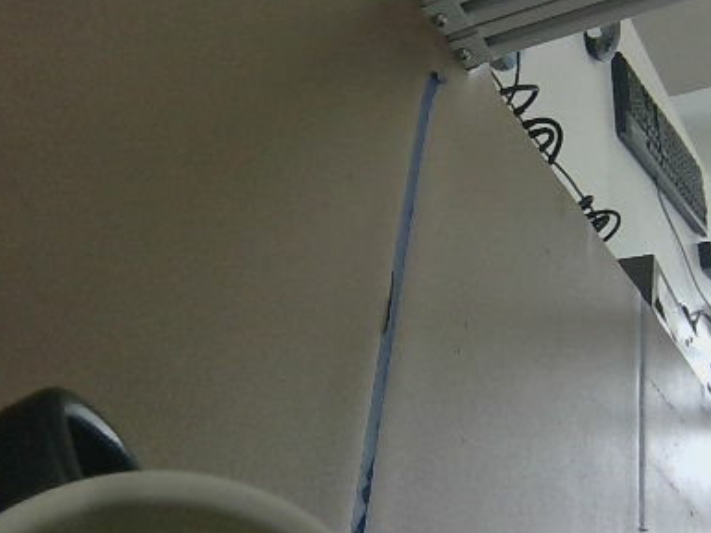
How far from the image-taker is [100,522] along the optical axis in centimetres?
15.6

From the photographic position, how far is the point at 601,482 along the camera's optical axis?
0.50 metres

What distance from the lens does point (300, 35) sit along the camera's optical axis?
1.223ft

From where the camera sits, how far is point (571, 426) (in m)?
0.48

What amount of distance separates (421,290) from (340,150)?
7.7 cm

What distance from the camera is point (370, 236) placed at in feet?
1.25

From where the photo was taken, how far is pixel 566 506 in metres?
0.46

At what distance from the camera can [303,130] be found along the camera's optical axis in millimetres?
362

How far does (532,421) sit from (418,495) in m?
0.11

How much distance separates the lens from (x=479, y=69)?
1.599 feet

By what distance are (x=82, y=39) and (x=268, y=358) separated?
0.13m

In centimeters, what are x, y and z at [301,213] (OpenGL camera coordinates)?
(-2.2, 2.2, -35.1)

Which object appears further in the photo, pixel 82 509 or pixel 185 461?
pixel 185 461

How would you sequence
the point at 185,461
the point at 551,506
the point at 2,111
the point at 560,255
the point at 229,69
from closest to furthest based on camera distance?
the point at 2,111 < the point at 185,461 < the point at 229,69 < the point at 551,506 < the point at 560,255

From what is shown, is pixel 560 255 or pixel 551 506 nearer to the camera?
pixel 551 506

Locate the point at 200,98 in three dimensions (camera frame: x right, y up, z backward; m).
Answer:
(-0.059, 0.063, -0.322)

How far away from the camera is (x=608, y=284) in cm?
57.1

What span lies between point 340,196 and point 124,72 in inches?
4.35

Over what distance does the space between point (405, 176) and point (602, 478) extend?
227mm

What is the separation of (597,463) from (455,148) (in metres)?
0.21

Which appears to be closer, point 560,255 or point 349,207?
point 349,207

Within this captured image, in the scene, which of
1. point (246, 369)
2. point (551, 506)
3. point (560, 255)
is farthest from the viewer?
point (560, 255)

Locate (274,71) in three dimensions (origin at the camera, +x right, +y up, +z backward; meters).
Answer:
(-0.034, 0.082, -0.356)
